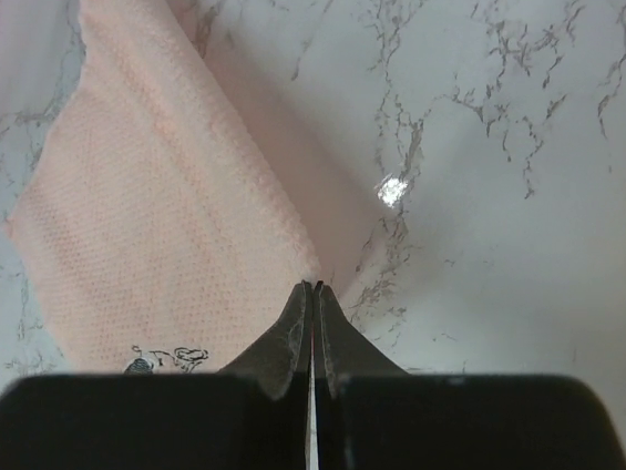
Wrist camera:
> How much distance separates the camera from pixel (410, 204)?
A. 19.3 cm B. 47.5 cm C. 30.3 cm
A.
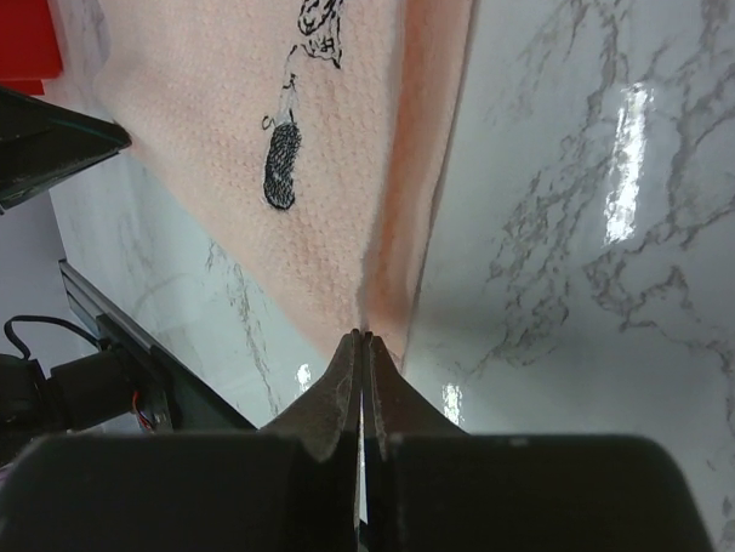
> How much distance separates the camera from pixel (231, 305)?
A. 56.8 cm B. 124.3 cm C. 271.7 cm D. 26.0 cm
D.
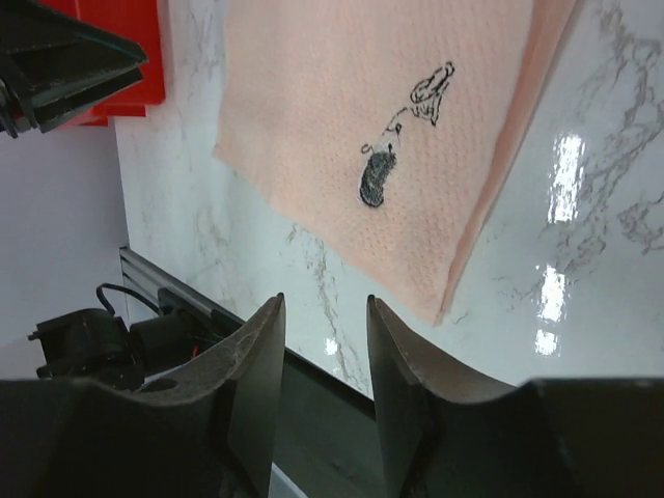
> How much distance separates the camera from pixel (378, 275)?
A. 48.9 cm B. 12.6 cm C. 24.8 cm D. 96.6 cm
C.
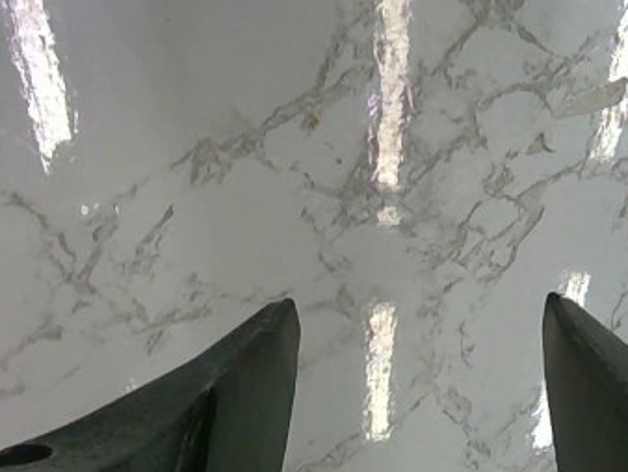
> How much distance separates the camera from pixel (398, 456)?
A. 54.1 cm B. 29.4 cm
B.
